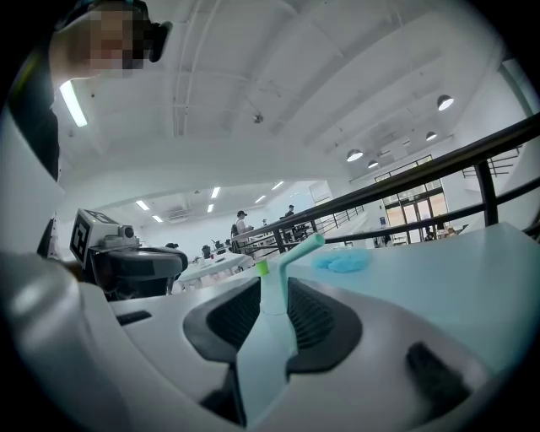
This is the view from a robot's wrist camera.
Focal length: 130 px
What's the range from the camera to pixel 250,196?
5.63 m
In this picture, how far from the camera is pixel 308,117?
3.31 m
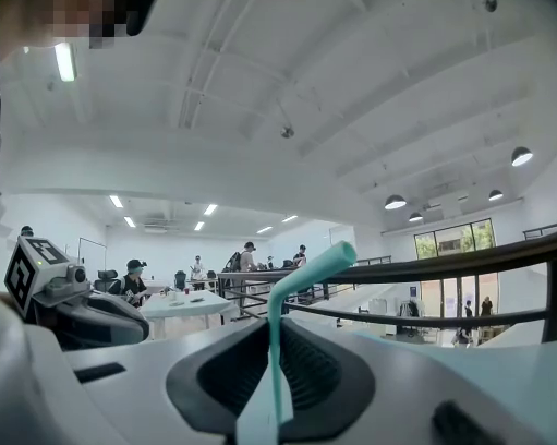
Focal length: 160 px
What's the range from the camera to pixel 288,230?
5.84 m
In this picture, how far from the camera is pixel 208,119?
2.68 m
